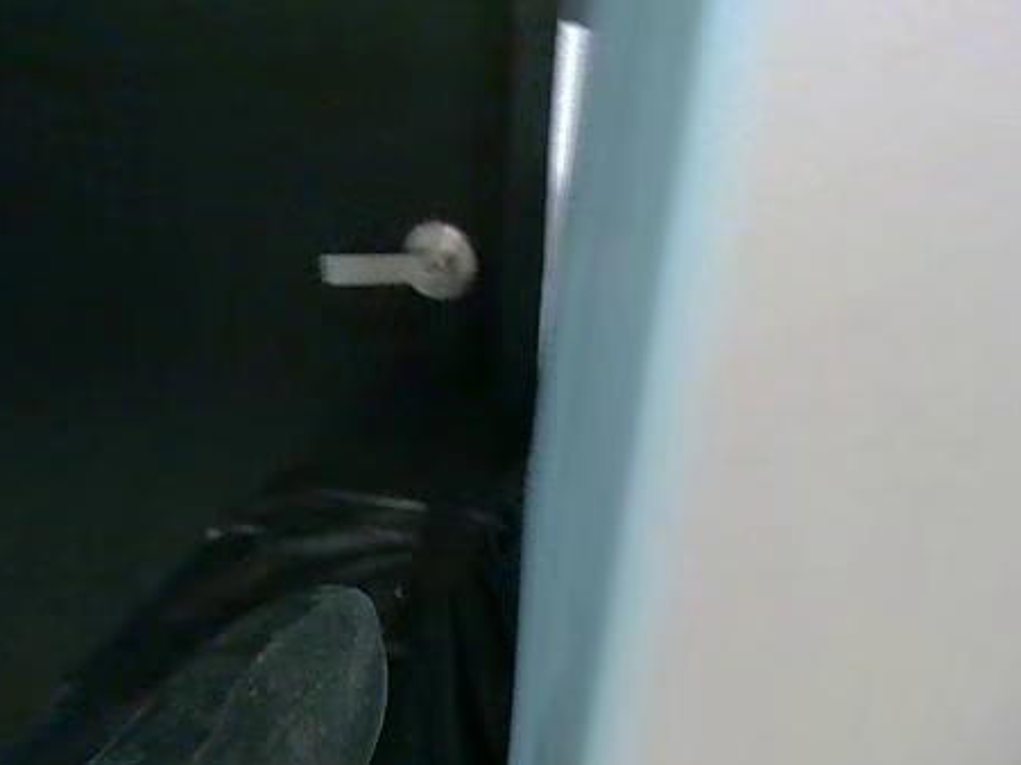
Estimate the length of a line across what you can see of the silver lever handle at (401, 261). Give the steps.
Real size ~ 12.5 cm
Opposite edges: (320, 261), (476, 261)
Size in pixels = 476 - 320 = 156 px
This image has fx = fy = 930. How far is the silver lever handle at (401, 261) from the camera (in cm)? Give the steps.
Depth = focal length * real size / size in pixels = 930 * 12.5 / 156 = 74.5 cm
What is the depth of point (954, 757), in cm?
6.9
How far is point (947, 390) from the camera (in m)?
0.06
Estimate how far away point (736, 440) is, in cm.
6.3
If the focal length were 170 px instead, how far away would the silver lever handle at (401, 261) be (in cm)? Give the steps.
Depth = focal length * real size / size in pixels = 170 * 12.5 / 156 = 13.6 cm
